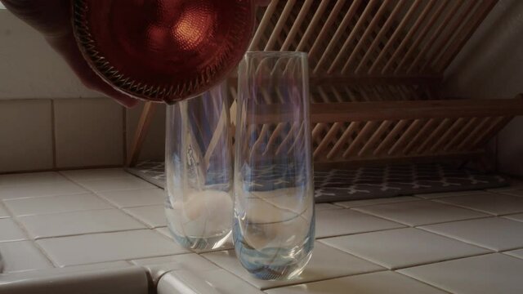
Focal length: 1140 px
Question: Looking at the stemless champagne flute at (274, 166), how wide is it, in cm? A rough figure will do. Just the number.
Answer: 5

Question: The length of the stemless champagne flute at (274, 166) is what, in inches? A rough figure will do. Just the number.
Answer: 5

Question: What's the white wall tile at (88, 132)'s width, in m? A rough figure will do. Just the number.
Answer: 0.10

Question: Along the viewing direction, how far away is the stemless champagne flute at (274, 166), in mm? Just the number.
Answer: 677

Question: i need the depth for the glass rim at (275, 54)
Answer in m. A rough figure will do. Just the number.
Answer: 0.69

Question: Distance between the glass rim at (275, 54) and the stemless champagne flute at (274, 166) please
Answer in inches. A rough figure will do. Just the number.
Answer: 3

